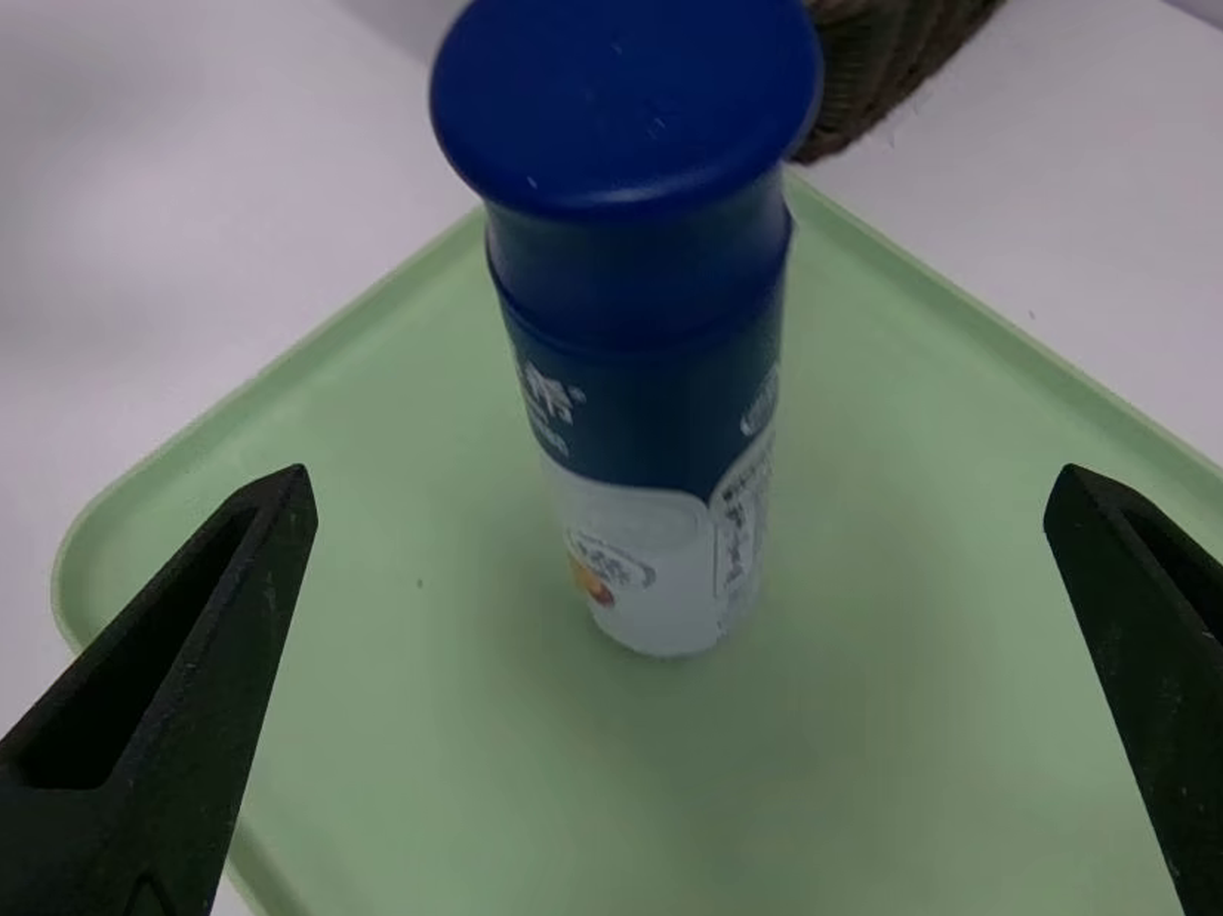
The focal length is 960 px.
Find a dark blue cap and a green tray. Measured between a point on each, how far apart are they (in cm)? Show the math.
Dark blue cap: at (622, 108), depth ≈ 11.3 cm
Green tray: at (786, 841), depth ≈ 24.7 cm
Difference in the image plane ≈ 13.6 cm
Depth difference = 24.7 − 11.3 = 13.4 cm
Distance = √(difference in the image plane² + depth difference²) = √(13.6² + 13.4²) = 19.1 cm
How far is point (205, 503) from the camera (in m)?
0.307
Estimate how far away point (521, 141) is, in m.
0.113
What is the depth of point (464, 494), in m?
0.298
